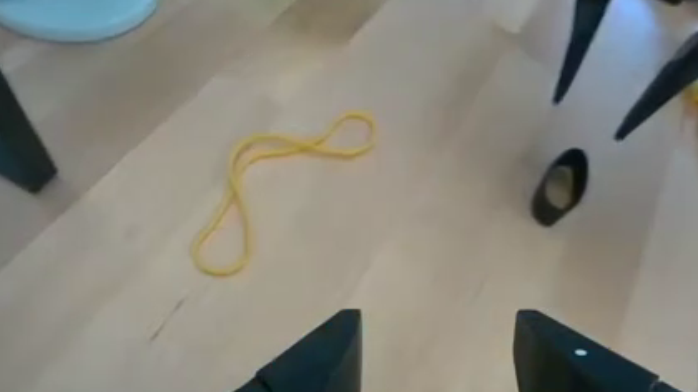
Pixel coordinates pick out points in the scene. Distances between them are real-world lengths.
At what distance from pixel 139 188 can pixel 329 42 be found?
161mm

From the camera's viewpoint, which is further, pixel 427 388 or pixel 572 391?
pixel 427 388

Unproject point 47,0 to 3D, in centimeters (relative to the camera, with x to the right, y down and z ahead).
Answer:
(-17.1, -11.0, 32.7)

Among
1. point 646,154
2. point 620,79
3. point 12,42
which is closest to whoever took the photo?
point 12,42

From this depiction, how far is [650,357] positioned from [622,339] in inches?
0.75

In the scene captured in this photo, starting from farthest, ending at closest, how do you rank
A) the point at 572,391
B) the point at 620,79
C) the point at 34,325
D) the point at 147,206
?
1. the point at 620,79
2. the point at 147,206
3. the point at 34,325
4. the point at 572,391

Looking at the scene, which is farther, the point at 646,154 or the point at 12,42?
the point at 646,154

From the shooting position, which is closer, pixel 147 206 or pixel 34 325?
pixel 34 325

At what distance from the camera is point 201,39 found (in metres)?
0.349

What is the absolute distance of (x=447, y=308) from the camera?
280 mm

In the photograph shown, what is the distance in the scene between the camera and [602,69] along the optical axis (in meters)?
0.412

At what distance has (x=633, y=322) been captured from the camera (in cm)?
29.5

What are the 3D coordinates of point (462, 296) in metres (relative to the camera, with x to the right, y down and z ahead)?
(0.062, 0.055, 0.285)

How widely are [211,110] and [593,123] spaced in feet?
0.853

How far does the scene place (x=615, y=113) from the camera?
0.387 metres

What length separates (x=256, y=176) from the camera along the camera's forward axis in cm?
30.3

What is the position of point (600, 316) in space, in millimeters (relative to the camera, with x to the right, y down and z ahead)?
(144, 69, 293)

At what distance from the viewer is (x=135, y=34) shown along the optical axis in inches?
13.43

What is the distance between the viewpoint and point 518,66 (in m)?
0.393

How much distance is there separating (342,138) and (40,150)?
6.11 inches

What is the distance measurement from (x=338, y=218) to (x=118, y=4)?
18.5 cm

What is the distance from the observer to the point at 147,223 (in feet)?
0.907

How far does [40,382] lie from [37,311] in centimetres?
3.3
